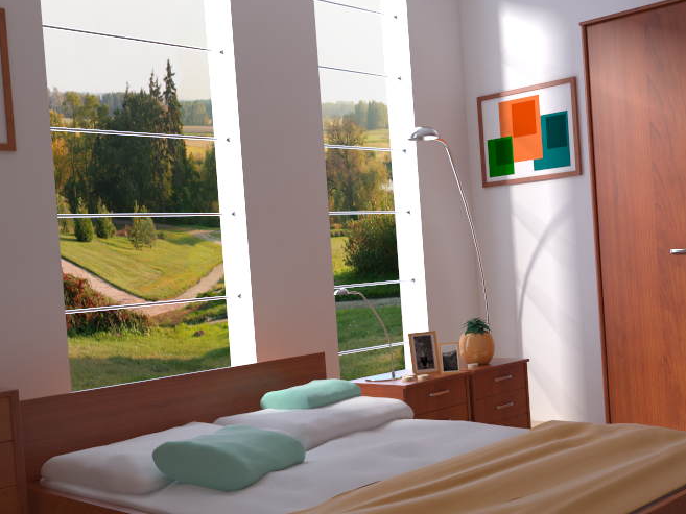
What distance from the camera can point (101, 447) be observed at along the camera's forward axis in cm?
313

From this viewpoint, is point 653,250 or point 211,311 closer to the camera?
point 653,250

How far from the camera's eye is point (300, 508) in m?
2.44

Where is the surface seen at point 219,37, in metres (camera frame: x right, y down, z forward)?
(-0.55, -0.99, 4.27)

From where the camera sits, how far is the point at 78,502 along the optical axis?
285 centimetres

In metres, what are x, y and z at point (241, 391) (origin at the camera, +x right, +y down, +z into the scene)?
(-0.41, 0.55, 3.81)

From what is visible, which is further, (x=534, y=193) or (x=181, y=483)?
(x=534, y=193)

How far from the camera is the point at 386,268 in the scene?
698 cm

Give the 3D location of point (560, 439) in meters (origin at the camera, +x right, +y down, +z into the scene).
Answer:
(0.70, 0.59, 2.92)

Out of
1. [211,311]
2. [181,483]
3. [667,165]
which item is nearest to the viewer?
[181,483]

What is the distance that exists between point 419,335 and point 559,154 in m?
1.43

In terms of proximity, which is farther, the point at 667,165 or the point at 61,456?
the point at 667,165

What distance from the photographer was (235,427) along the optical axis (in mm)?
3052

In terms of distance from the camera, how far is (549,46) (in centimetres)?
493

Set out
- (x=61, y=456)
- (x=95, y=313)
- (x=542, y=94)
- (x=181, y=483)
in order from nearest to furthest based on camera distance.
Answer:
(x=181, y=483)
(x=61, y=456)
(x=542, y=94)
(x=95, y=313)

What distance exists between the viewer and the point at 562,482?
2.43 metres

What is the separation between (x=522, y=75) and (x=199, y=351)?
2.85 metres

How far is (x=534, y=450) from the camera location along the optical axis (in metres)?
2.74

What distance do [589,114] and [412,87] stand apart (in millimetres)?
1122

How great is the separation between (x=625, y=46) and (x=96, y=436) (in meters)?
2.78

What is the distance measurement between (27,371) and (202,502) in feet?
3.87

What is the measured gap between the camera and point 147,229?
6172mm

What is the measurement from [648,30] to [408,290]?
188 centimetres
